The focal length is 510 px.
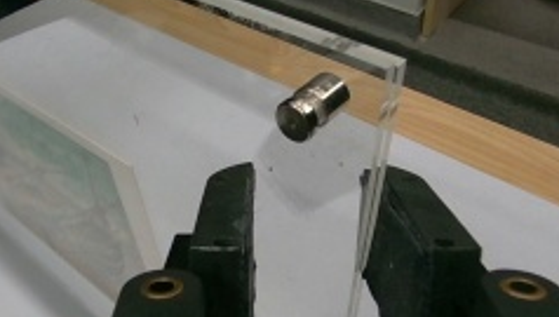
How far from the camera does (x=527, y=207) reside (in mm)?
348

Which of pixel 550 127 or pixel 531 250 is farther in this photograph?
pixel 550 127

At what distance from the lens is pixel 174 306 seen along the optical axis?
6.5 cm

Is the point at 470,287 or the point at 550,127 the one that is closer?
the point at 470,287

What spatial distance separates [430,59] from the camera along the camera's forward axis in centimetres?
146.2

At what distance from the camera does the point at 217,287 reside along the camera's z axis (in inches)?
3.00

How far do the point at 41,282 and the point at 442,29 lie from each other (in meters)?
1.459

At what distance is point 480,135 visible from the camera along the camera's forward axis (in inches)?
16.74

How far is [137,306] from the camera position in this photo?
6.5 cm

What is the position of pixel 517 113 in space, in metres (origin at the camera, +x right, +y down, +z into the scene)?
(0.606, -0.113, 1.313)

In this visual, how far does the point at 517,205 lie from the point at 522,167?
2.31 inches

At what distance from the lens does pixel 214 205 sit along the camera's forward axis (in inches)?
3.43

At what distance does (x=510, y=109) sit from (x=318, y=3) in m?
0.688

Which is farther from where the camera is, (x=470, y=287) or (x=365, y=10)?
(x=365, y=10)

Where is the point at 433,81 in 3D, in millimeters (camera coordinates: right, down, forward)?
(422, -212, 1419)

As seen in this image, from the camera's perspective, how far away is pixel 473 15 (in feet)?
5.225

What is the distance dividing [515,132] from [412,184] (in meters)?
0.372

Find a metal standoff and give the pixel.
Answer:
(311, 106)
